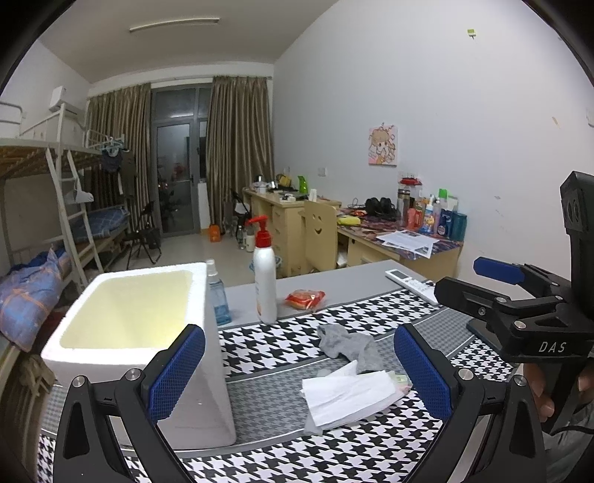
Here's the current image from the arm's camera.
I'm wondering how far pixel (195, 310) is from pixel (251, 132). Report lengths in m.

3.9

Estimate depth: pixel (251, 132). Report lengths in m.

3.4

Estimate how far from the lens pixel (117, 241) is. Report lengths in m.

2.5

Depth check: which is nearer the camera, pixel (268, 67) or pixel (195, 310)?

pixel (195, 310)

